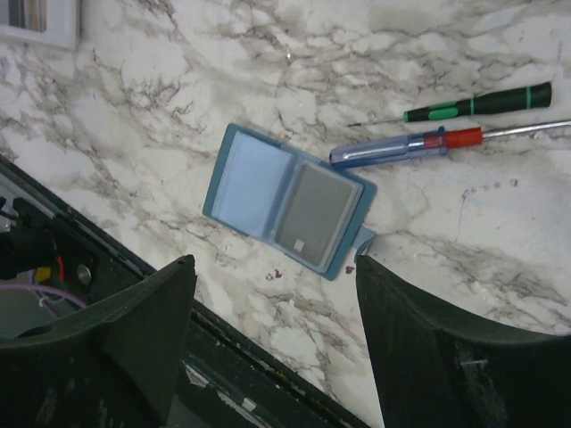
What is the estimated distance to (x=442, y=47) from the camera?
0.271 m

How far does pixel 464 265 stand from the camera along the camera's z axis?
0.292 metres

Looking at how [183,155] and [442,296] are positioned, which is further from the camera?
[183,155]

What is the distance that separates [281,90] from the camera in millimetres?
335

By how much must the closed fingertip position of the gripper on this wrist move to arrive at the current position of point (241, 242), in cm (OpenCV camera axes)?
(-4.6, 1.0, 23.8)

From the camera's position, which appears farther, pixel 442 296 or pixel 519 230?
pixel 442 296

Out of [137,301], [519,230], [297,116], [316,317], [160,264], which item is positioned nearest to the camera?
[137,301]

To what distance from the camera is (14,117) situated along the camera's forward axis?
533 millimetres

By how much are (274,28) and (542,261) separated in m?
0.305

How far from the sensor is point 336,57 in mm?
308

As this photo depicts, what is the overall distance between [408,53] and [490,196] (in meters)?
0.133

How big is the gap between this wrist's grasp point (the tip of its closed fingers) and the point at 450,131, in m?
0.193

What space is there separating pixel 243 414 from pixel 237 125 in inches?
13.50

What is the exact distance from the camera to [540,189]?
0.259 meters

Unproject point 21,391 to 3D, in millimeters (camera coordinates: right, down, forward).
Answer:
(-43, 28, 55)

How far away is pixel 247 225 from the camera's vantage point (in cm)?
35.9

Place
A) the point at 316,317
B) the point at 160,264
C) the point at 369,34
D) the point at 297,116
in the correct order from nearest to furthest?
the point at 369,34, the point at 297,116, the point at 316,317, the point at 160,264

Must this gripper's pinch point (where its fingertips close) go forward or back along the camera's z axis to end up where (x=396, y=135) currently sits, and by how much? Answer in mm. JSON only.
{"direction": "forward", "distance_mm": 134}

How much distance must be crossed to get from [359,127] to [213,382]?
357mm

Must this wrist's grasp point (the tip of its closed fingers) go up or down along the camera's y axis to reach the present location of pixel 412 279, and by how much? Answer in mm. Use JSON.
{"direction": "down", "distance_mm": 37}

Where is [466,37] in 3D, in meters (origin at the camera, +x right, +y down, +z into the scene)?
(0.135, -0.137, 0.263)

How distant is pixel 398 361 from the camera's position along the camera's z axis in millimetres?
90

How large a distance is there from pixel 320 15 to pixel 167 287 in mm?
288

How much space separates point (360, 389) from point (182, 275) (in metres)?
0.295

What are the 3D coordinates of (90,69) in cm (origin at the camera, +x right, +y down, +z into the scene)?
(-25.4, -18.9, 44.3)

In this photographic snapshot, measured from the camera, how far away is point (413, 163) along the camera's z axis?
0.295 meters

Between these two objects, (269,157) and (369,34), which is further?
(269,157)
